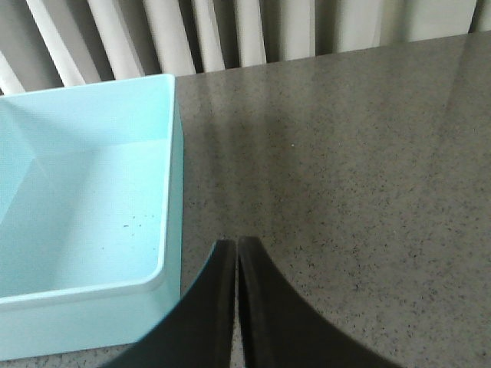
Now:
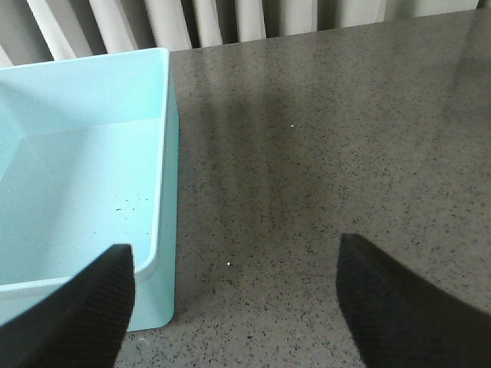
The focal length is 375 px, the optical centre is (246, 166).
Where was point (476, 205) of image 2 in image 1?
[470, 220]
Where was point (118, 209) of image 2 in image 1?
[125, 226]
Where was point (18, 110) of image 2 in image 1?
[31, 133]
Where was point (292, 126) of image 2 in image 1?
[293, 145]
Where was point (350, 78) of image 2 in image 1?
[347, 100]
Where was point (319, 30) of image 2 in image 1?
[317, 55]
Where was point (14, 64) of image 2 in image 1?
[26, 89]
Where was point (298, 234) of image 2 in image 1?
[299, 248]
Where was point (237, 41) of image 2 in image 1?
[239, 65]
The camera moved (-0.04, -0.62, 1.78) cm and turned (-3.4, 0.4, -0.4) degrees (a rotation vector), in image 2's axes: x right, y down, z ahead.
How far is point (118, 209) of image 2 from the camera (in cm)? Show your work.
Same point in image 1: (125, 226)
Lens distortion: small
Corrected for the turn = (125, 226) rotated by (3.4, -0.4, 0.4) degrees = (123, 203)
Parallax in y = 203 - 209 = -6 px, too small to triangulate
Depth ~ 41.5 cm
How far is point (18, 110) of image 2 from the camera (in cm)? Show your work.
Same point in image 1: (31, 133)
Lens distortion: small
Corrected for the turn = (31, 133) rotated by (3.4, -0.4, 0.4) degrees = (26, 109)
Parallax in x = 26 - 18 = 8 px, too small to triangulate
Depth ~ 50.1 cm
